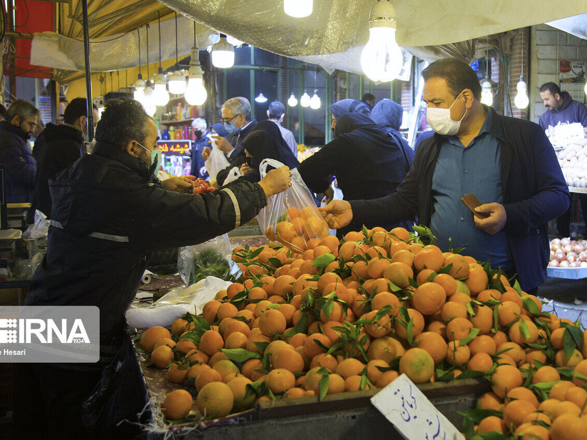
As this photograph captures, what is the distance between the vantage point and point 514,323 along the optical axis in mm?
1527

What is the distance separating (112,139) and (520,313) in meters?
1.57

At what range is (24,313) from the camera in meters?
2.20

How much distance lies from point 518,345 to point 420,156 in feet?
5.05

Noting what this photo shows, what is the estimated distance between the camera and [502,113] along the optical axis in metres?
10.6

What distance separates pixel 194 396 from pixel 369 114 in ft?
11.5

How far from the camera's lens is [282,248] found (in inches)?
102

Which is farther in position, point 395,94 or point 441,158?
point 395,94

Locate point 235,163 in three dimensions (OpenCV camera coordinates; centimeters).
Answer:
(-57, -56, 547)

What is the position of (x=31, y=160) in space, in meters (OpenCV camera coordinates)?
(-2.87, -0.66, 6.03)

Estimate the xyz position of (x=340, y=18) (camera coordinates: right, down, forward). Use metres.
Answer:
(0.34, -1.43, 3.91)

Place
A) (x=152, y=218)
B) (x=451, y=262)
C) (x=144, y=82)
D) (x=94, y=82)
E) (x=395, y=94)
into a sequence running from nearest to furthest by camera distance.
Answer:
(x=451, y=262) → (x=152, y=218) → (x=144, y=82) → (x=94, y=82) → (x=395, y=94)

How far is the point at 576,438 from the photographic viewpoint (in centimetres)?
113

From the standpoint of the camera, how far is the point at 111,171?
2017 millimetres

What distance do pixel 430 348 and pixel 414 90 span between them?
530 inches

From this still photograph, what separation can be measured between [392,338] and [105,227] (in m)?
1.15

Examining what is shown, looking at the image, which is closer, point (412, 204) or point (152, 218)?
point (152, 218)

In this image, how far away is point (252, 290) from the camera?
1969 mm

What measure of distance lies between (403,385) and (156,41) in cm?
660

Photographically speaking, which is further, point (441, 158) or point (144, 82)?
point (144, 82)

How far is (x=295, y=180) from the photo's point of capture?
8.95ft

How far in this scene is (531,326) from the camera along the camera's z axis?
1.52 meters

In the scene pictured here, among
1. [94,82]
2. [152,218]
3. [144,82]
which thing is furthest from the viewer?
[94,82]
